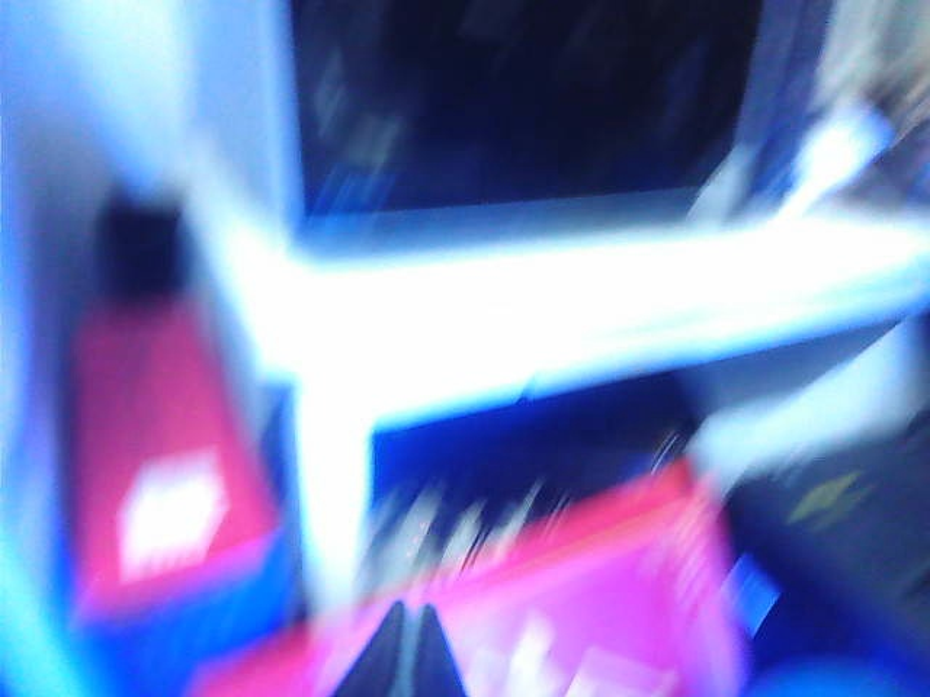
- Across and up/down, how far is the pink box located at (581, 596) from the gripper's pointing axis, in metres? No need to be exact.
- Right 0.09 metres / down 0.33 metres.
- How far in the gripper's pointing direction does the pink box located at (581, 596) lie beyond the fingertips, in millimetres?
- 284 millimetres.
